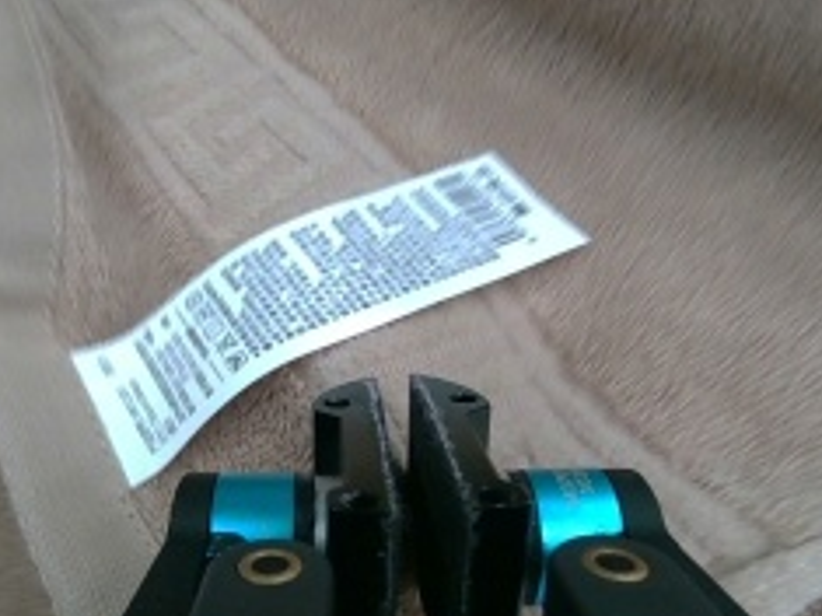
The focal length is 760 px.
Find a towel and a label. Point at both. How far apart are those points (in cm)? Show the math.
Towel: pixel (799, 222), depth ≈ 16.8 cm
Label: pixel (327, 302), depth ≈ 16.9 cm
Difference across the image ≈ 10.6 cm
Depth difference = 16.9 − 16.8 = 0.1 cm
Distance = √(difference across the image² + depth difference²) = √(10.6² + 0.1²) = 10.6 cm
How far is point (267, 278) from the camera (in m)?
0.173
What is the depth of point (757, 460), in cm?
13.5
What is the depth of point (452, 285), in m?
0.172
